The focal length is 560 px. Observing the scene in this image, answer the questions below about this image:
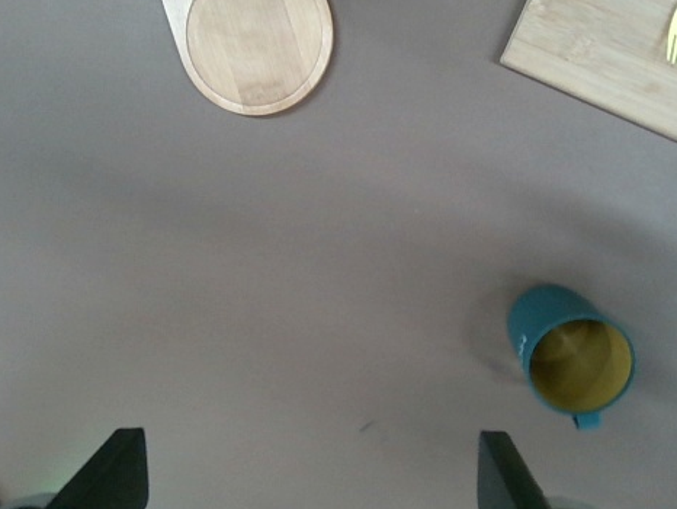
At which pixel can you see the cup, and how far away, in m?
[573,348], 0.503 m

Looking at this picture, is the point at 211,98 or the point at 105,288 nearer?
the point at 211,98

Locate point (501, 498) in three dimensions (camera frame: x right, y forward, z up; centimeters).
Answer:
(3.6, 12.5, -5.4)

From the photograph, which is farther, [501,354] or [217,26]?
[501,354]

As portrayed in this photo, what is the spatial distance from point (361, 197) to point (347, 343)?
0.142 m

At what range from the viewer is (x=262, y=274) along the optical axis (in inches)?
21.17

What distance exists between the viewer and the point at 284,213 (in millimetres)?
523

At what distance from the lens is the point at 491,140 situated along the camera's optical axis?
48.9 centimetres

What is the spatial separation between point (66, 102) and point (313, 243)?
0.869 ft

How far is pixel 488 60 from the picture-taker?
47.6cm

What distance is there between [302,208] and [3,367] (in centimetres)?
36.2

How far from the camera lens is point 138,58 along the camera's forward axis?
508mm

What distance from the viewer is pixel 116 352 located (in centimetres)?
57.3

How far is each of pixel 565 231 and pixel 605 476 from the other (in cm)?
24.6

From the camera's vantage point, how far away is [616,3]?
440 mm

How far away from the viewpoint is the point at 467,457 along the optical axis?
1.815ft

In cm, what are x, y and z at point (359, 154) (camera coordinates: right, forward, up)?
(1.9, 50.4, 8.9)

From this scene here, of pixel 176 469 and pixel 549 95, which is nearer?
pixel 549 95
